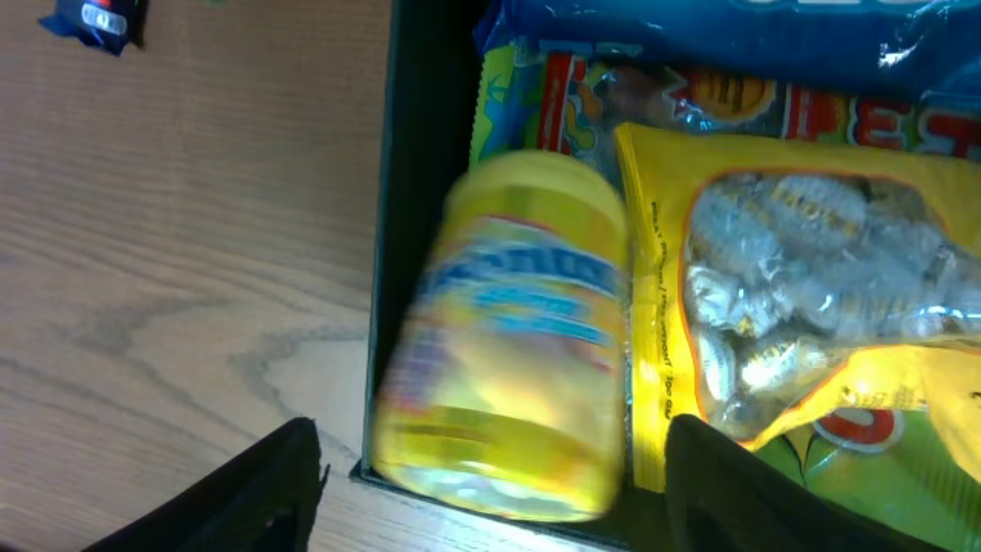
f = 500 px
Tell me how far the end effector's fingertips are from the packet at <103, 22>. In centimetres, please. A rough figure will do. Number only.

25

